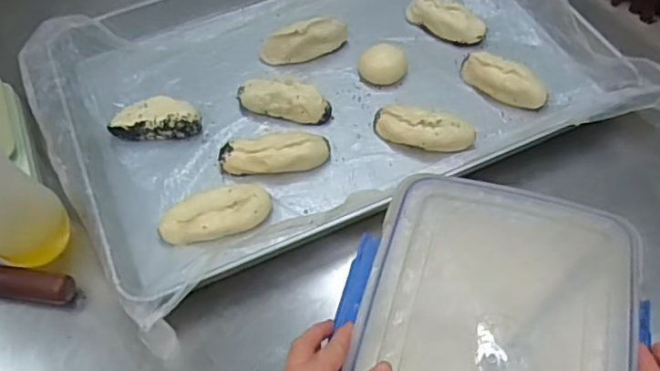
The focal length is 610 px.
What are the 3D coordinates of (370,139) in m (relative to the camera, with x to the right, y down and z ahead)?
(0.047, -0.053, 0.707)

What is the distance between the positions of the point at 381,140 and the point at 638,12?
1972mm

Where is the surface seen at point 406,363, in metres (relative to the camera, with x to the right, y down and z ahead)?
(0.057, 0.132, 0.452)

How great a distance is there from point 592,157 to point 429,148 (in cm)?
19.8

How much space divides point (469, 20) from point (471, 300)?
1.406 feet

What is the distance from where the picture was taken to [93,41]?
76.2cm

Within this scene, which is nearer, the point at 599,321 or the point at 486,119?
the point at 599,321

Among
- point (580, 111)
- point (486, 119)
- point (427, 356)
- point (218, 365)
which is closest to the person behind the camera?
point (427, 356)

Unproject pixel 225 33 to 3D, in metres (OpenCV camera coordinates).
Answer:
(-0.141, -0.205, 0.822)

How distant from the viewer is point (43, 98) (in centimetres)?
69.6

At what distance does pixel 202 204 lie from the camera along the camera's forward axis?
24.90 inches

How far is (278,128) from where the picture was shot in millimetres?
712

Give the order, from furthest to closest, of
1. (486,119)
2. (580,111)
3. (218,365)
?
1. (486,119)
2. (580,111)
3. (218,365)

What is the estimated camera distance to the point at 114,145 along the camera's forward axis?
2.305ft

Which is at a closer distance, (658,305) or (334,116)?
(658,305)

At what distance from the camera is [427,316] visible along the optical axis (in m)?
0.471

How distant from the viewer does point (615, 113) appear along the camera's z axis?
2.143ft

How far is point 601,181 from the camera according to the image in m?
0.689

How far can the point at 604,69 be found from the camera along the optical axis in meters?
0.717

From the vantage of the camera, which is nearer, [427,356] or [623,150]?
[427,356]

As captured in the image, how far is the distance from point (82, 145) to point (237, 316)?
0.842ft

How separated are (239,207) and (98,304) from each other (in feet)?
0.561

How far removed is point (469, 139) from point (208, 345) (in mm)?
353
